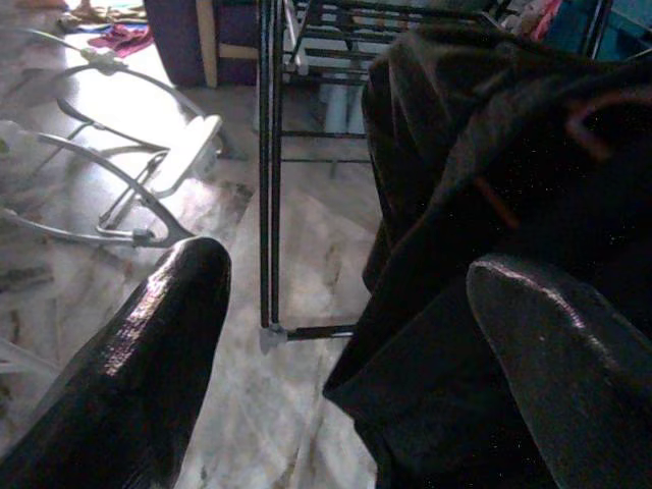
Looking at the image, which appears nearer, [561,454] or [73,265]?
[561,454]

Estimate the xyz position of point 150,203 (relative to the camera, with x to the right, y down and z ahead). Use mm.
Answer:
(-371, -82, 855)

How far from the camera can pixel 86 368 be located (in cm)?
5.8

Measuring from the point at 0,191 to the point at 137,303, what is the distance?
1.23 metres

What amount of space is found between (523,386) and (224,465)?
29.17 inches

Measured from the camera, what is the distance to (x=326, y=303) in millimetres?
935

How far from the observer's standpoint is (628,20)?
72.8cm

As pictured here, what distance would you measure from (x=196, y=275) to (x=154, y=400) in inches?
0.98

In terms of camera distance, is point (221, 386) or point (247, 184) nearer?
point (221, 386)

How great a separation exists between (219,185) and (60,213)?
38.6 centimetres

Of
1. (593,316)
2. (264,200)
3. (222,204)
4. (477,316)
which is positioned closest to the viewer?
(593,316)

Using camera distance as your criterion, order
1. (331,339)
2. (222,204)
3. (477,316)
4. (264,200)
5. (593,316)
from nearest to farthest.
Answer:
(593,316), (477,316), (264,200), (331,339), (222,204)

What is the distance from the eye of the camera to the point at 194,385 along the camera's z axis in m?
0.08

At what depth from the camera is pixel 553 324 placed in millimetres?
72

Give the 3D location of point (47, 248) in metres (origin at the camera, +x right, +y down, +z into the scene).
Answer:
(-0.639, 0.012, 0.935)

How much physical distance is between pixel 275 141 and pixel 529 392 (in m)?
0.64

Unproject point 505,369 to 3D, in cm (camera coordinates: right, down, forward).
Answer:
(3.7, 2.7, 8.9)

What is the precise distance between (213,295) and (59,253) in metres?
1.03

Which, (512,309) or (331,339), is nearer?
(512,309)

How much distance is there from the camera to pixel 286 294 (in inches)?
36.94

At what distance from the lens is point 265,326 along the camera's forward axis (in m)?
0.81

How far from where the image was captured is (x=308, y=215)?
3.635 ft

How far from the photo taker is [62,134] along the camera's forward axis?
46.41 inches
